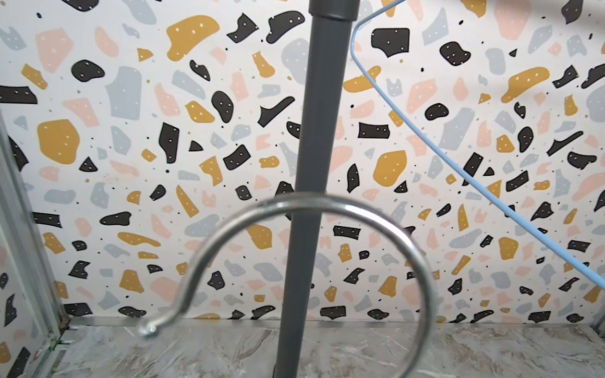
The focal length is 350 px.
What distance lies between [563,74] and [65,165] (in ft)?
2.512

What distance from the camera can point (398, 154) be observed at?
577 millimetres

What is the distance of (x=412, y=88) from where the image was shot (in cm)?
53.0

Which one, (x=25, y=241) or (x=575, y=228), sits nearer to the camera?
(x=25, y=241)

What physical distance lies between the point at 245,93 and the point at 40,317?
20.12 inches

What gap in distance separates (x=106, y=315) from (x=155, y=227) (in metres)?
0.221

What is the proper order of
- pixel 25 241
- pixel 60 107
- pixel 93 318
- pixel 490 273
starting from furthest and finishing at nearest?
1. pixel 490 273
2. pixel 93 318
3. pixel 25 241
4. pixel 60 107

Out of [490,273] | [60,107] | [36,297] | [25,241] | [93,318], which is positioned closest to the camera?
[60,107]

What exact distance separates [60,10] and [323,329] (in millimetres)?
621

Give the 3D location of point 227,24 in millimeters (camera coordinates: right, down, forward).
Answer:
(-95, -196, 469)

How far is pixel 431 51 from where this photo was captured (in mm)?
507

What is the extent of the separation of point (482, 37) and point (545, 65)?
0.388 ft

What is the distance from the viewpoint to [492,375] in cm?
64.0

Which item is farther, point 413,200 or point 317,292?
point 317,292

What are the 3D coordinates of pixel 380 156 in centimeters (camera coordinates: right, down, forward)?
(13.1, -4.9, 57.5)

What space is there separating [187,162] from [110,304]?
0.321 metres

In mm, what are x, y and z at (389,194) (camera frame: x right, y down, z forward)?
(155, 11, 610)

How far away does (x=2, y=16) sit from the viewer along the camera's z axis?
442 mm

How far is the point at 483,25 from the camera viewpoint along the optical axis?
0.497m

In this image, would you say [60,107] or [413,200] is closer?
[60,107]

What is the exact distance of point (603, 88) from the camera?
54.9 centimetres

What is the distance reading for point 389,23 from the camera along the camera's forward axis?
19.16 inches

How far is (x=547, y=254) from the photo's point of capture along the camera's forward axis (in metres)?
0.701
